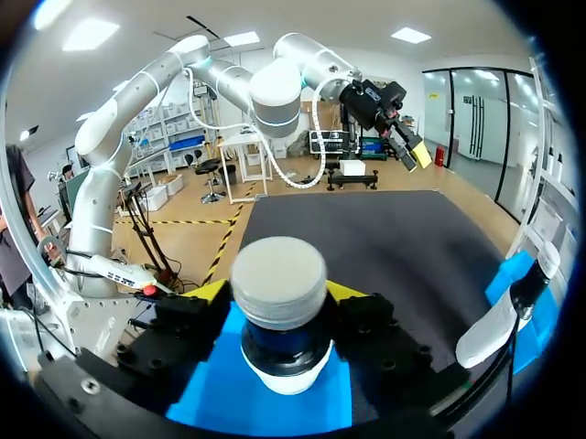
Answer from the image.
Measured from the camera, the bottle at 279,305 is 72 mm away.
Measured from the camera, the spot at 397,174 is 2816 mm away.
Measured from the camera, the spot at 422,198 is 525 mm away.
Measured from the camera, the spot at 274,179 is 2873 mm away.
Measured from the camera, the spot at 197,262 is 1431 mm away.
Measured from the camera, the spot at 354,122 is 2129 mm away.
